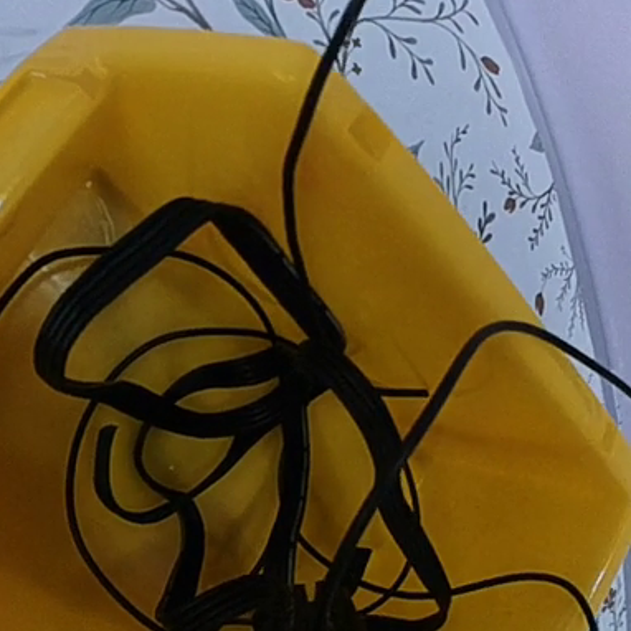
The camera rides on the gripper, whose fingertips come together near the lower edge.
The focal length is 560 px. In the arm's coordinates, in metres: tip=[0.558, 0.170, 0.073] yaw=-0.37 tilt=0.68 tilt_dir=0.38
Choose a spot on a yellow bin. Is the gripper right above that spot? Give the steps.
Yellow bin: at (123, 121)
Where the gripper would land: (206, 527)
Error right in the image ≈ -0.025 m
Error up in the image ≈ 0.092 m
Image right, in the arm's axes = (cos(yaw), sin(yaw)) = (cos(-0.37), sin(-0.37)) = (0.932, -0.362)
Image up, in the arm's axes = (-sin(yaw), cos(yaw)) = (0.362, 0.932)
Move = error right × image right + error up × image up = -0.025 × (0.932, -0.362) + 0.092 × (0.362, 0.932) = (0.010, 0.095) m
Goal = tip + move = (0.558, 0.170) + (0.010, 0.095) = (0.568, 0.265) m
Length of the move = √(0.010² + 0.095²) = 0.096 m
Lined up (within 0.02 m)? 0.096 ≥ 0.02, so no
